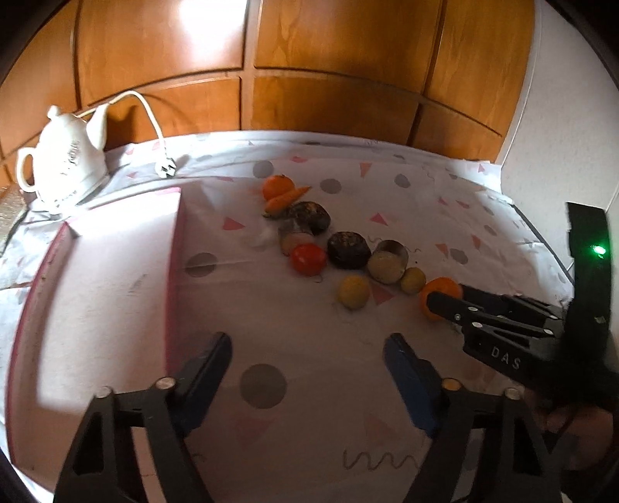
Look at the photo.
Need to know if the surface at column 154, row 311 is further from the camera than the surface at column 346, row 243. (Y/N)
=> N
how much farther is the surface at column 269, row 76 compared to the surface at column 263, row 434
Answer in a sentence.
=> The depth of the surface at column 269, row 76 exceeds that of the surface at column 263, row 434 by 212 millimetres.
Report the depth value at the surface at column 179, row 137. Answer in a sentence.
=> From where the picture was taken, the surface at column 179, row 137 is about 345 millimetres away.
Estimate the distance from the camera to the surface at column 281, row 353. Answer in a sentence.
=> The distance between the lens and the surface at column 281, row 353 is 157 millimetres.
Depth of the surface at column 137, row 240 from the viewer? Answer in a sentence.
=> The camera sees the surface at column 137, row 240 at a depth of 206 millimetres.
